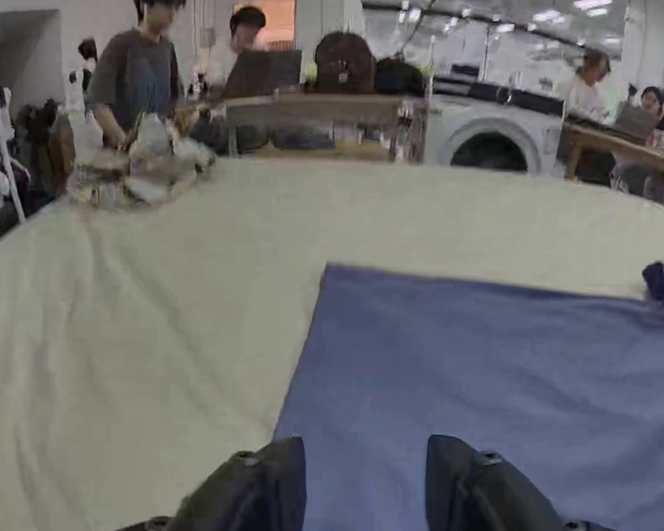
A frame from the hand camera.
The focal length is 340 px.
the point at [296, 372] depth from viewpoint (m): 0.269
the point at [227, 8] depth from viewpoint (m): 4.729
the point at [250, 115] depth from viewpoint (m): 1.393
